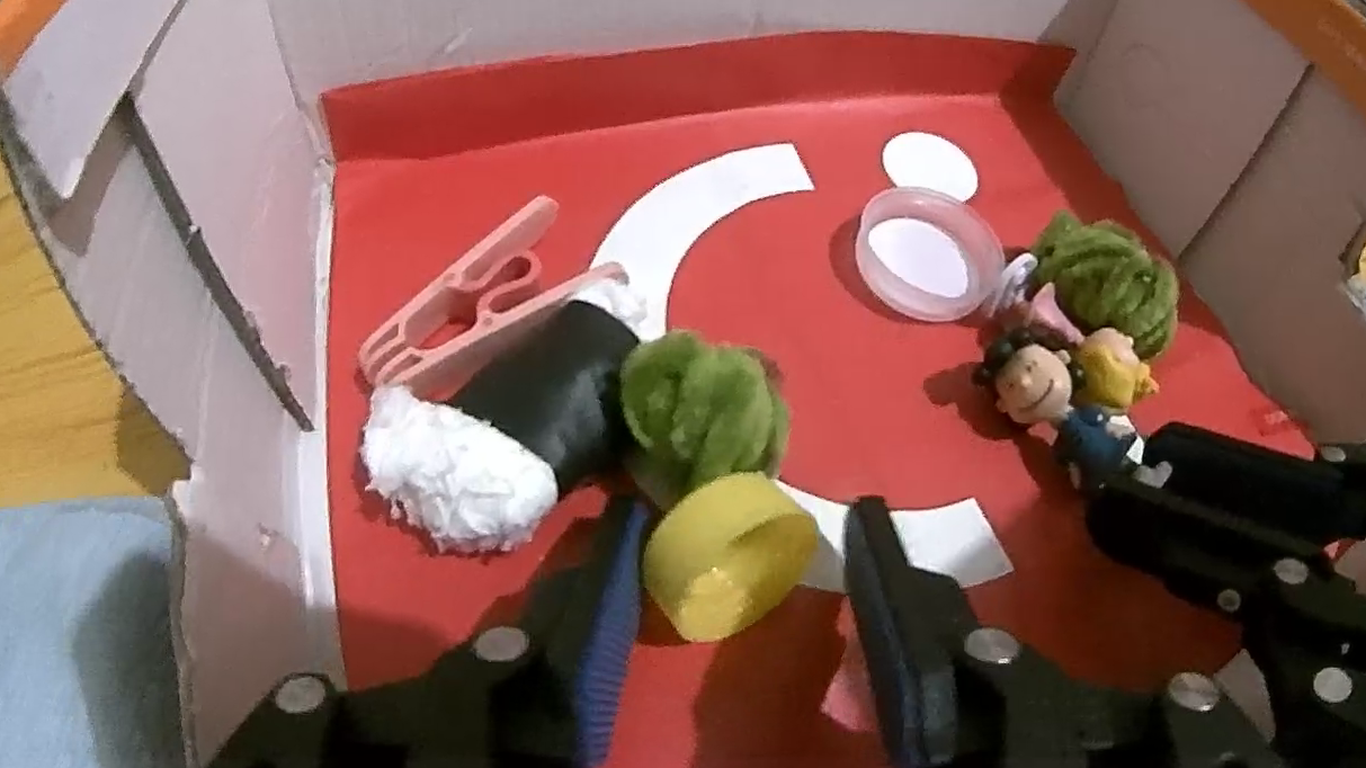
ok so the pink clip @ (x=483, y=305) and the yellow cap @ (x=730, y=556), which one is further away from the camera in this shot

The pink clip

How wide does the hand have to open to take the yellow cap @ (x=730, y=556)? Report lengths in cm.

2.8 centimetres

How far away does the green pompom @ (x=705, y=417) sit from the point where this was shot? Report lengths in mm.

115 millimetres

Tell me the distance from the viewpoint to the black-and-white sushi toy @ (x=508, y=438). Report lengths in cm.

11.8 centimetres

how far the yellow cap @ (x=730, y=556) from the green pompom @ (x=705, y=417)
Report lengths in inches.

0.9 inches

